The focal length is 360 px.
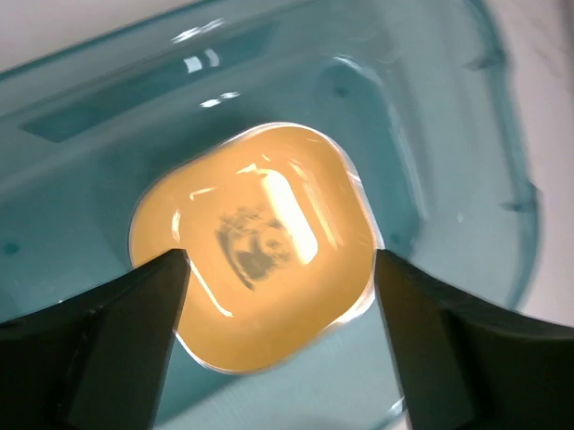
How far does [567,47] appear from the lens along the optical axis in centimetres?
33.9

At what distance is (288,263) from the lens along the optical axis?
0.805 feet

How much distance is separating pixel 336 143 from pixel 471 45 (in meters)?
0.15

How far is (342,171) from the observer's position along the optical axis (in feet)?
0.74

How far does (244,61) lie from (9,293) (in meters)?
0.20

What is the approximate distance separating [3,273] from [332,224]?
0.20m

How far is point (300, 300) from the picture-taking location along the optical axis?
243mm

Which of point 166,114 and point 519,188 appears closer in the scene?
point 166,114

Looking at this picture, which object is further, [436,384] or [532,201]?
[532,201]

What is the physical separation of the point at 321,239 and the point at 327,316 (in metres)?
0.05

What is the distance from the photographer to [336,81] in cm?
26.4

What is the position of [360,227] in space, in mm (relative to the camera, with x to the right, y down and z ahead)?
(49, 8, 240)

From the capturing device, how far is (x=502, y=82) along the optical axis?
0.32 meters

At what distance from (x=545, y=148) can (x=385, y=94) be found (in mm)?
193

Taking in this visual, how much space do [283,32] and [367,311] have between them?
0.23 meters

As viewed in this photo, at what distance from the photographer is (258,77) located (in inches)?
9.60

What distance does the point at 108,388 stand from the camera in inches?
3.47

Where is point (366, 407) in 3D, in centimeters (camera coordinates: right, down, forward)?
(7.1, 17.3, 32.2)

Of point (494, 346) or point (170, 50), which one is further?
point (170, 50)

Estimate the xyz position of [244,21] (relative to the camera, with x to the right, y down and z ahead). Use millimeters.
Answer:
(-19, -88, 166)

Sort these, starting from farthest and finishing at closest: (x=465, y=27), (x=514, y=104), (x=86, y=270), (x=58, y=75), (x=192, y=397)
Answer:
(x=514, y=104)
(x=465, y=27)
(x=192, y=397)
(x=86, y=270)
(x=58, y=75)

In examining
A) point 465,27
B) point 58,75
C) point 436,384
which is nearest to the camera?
point 436,384

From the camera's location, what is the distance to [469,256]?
33.6cm
